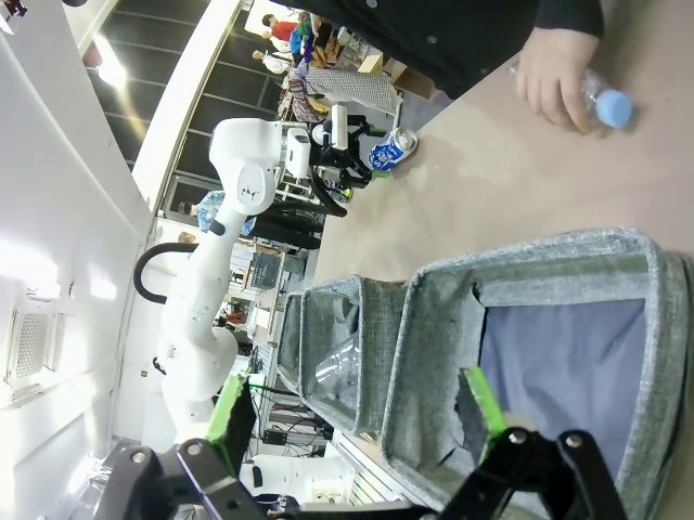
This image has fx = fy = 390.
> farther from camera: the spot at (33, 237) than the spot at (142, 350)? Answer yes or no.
No.
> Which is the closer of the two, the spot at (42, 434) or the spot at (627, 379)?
spot at (627, 379)
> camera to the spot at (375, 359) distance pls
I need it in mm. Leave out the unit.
493
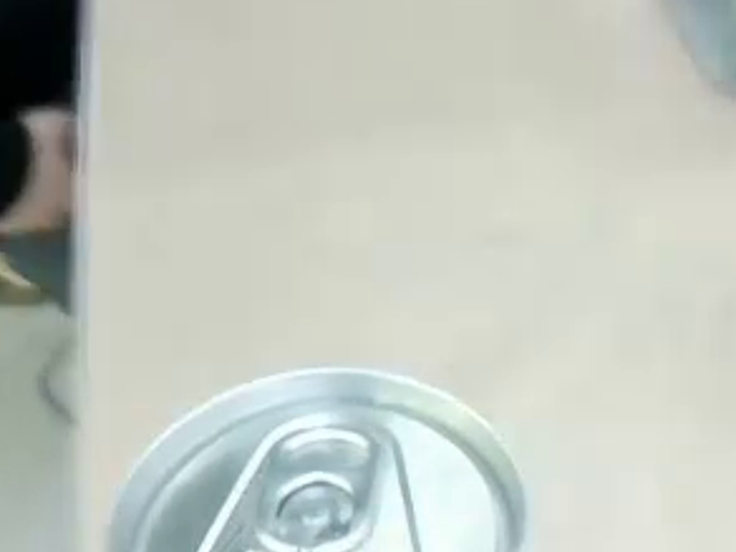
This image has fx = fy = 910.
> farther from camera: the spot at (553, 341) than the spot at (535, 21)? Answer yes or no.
No.
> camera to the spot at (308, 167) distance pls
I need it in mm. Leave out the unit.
421
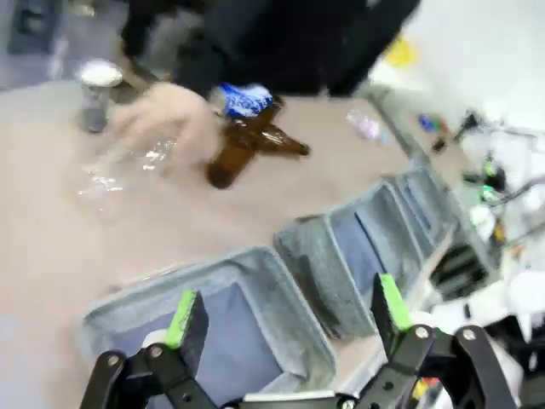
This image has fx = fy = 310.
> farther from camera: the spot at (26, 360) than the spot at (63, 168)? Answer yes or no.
No.
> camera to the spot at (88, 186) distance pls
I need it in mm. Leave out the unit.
383
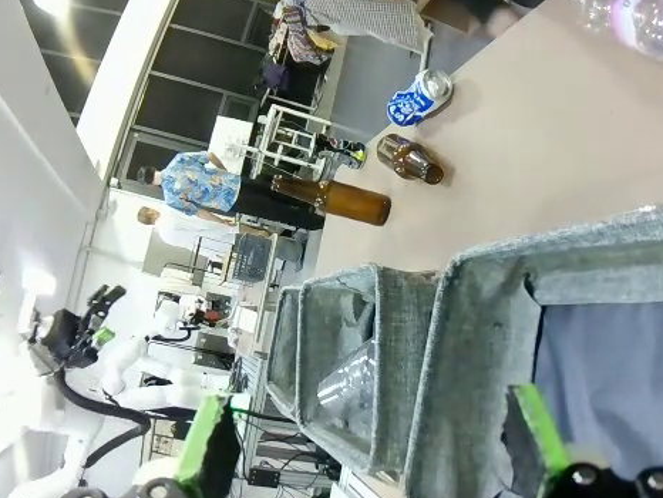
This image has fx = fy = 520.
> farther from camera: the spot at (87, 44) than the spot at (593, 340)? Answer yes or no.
Yes.
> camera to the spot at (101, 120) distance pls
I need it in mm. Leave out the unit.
5507
